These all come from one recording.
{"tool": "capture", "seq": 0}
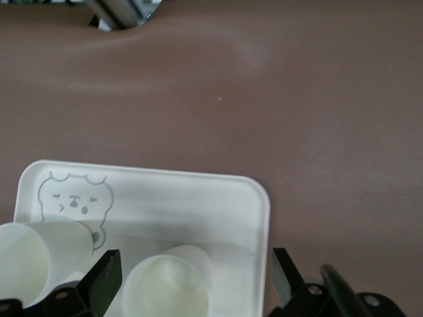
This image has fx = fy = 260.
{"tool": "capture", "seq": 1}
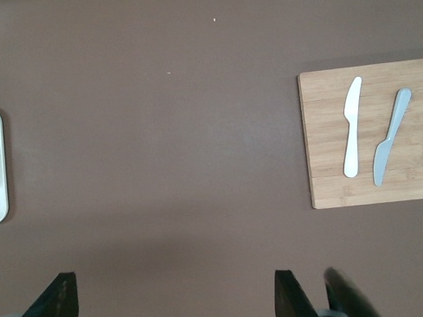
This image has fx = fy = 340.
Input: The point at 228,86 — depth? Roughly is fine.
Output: 60cm.
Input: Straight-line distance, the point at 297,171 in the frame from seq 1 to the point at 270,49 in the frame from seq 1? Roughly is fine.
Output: 22cm.
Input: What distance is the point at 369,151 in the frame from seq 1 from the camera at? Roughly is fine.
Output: 58cm.
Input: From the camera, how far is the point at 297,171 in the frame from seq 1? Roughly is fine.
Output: 60cm.
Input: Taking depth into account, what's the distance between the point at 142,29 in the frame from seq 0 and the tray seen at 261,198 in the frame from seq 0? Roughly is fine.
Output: 26cm.
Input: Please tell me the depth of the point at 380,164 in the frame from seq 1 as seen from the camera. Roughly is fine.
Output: 58cm.
